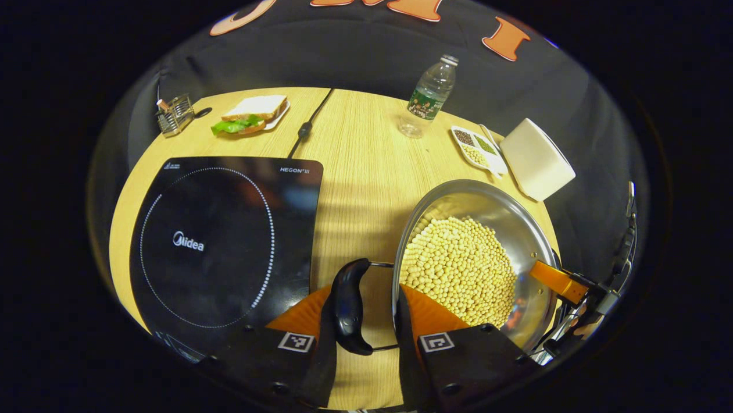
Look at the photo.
(1) What's the camera's distance to the cooktop near (221, 241)? Answer in a sentence.
Solution: That's 140 mm.
(2) depth of the spot at pixel (238, 125)
Tell me briefly.
Solution: Close to 249 mm.
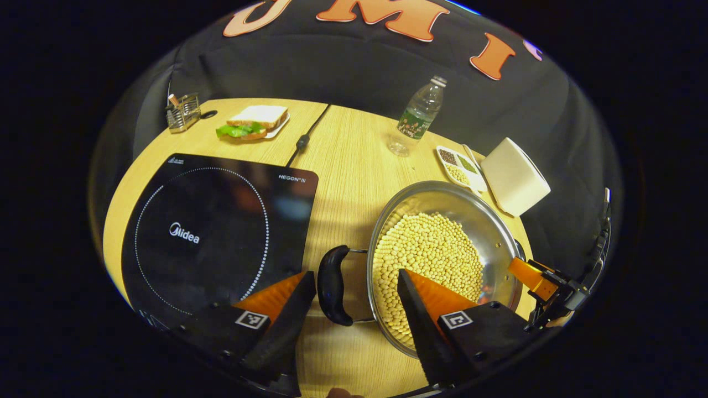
(3) What's the camera's distance to the plate near (276, 131)? Answer in a sentence.
Solution: That's 322 mm.
(4) depth of the steel pot near (477, 216)
Tell me briefly.
Solution: Close to 251 mm.
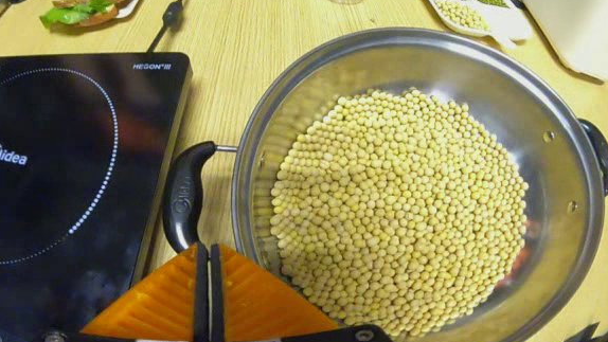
(5) What's the camera's distance to the plate near (130, 6)? Answer in a sentence.
Solution: That's 313 mm.
(6) depth of the black induction cooktop near (33, 180)
Tell me briefly.
Solution: Close to 172 mm.
